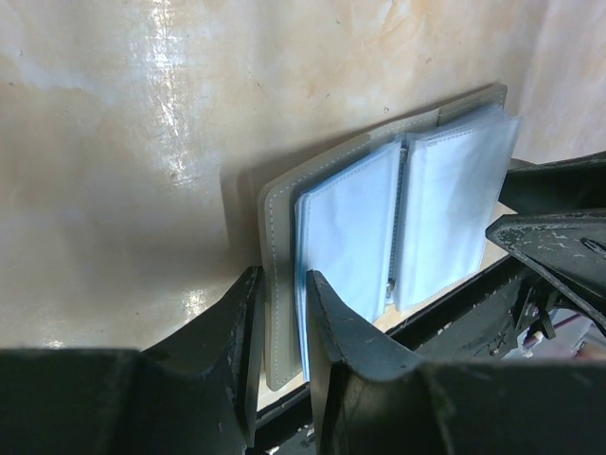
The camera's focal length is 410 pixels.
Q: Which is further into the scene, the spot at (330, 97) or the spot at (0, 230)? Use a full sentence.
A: Comparing the spot at (0, 230) and the spot at (330, 97), the more distant object is the spot at (330, 97).
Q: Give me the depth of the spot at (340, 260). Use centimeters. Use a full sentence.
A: The camera's distance to the spot at (340, 260) comes out to 16.5 cm.
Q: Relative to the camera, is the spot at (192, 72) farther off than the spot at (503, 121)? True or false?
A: false
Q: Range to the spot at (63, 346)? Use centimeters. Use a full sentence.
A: Measured from the camera, the spot at (63, 346) is 11.5 cm away.
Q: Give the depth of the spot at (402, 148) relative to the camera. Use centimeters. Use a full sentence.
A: The estimated depth of the spot at (402, 148) from the camera is 17.2 cm.
